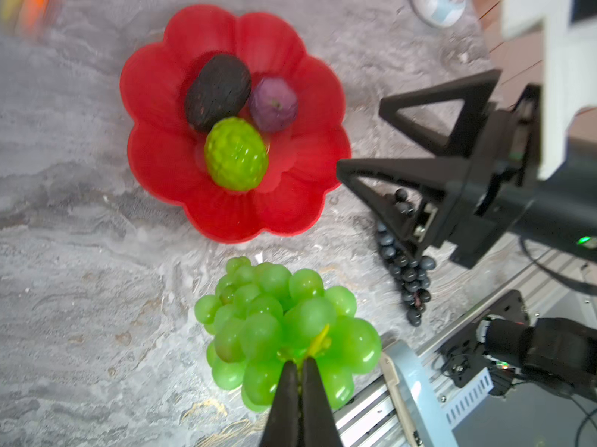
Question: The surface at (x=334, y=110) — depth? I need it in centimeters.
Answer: 31.6 centimeters

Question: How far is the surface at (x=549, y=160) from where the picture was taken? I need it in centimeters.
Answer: 11.4 centimeters

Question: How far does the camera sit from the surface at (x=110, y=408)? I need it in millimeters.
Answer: 264 millimeters

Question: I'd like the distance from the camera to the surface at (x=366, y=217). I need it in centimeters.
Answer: 37.3 centimeters

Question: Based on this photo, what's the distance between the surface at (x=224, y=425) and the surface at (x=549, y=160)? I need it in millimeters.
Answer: 371 millimeters

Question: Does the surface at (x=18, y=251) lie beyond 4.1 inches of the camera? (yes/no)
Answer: Yes

